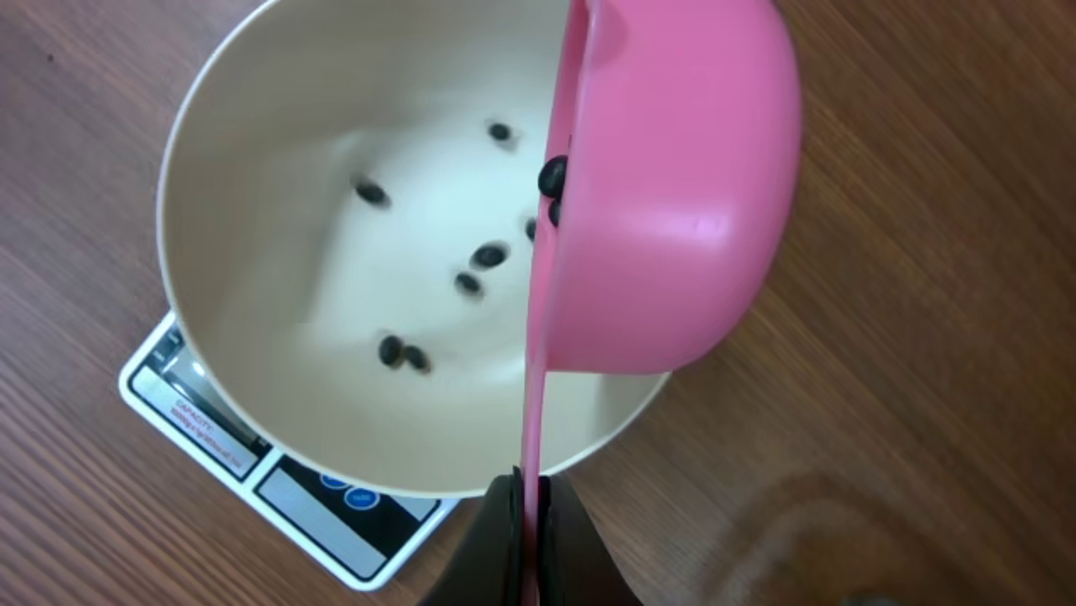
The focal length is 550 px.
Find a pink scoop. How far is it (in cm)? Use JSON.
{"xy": [675, 132], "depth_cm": 8.0}
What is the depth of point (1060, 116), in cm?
29.4
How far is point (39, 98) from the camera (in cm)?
25.2
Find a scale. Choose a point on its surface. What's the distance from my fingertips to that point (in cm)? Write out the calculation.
Where the fingertips would meet: pixel (531, 502), depth ~ 9.5 cm
Scale: pixel (360, 529), depth ~ 24.5 cm
Forward = object depth - fingertip depth = 24.5 - 9.5 = 15.0 cm
Right of the fingertips ~ -7.7 cm
Down from the fingertips ~ 6.8 cm
Total distance = sqrt(forward**2 + right**2 + down**2) = sqrt(15.0**2 + (-7.7)**2 + 6.8**2) = 18.2 cm
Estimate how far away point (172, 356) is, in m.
0.237
